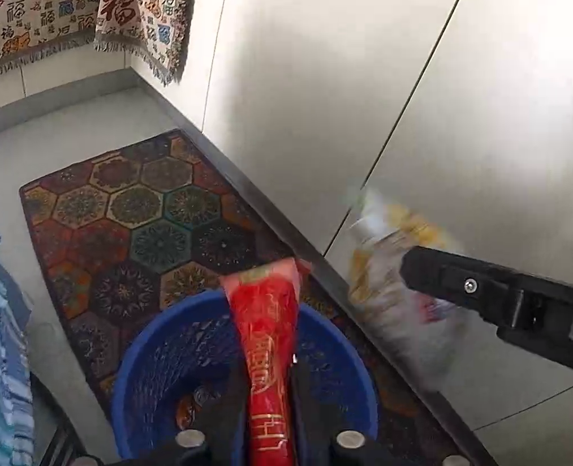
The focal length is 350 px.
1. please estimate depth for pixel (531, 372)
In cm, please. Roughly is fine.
36 cm
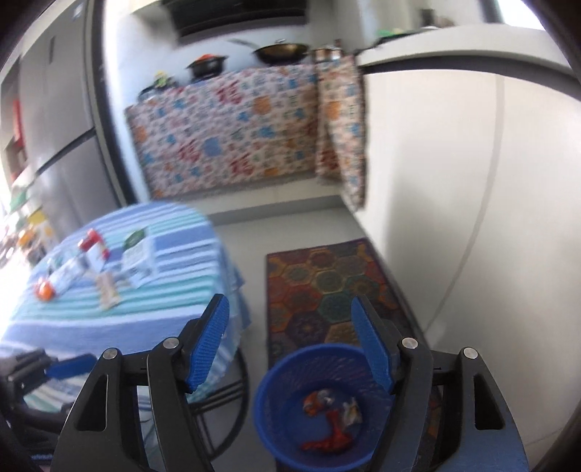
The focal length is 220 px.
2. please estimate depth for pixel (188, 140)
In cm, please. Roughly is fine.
94 cm
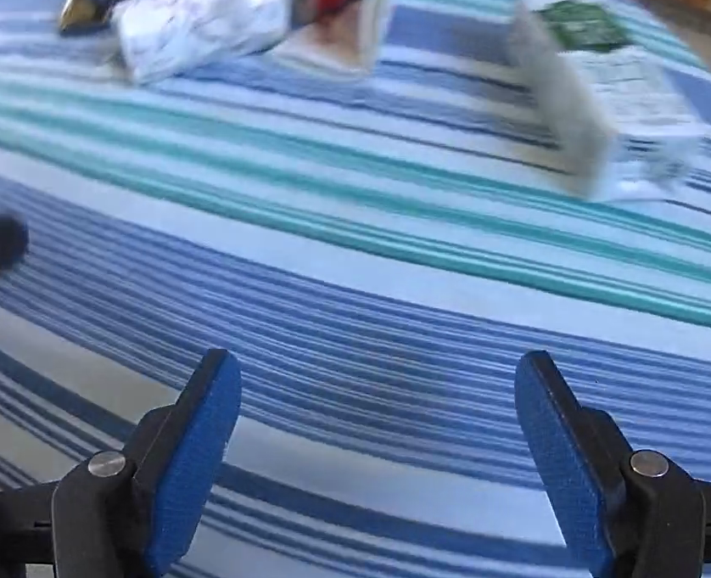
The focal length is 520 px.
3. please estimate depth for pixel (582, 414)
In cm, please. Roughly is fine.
9 cm
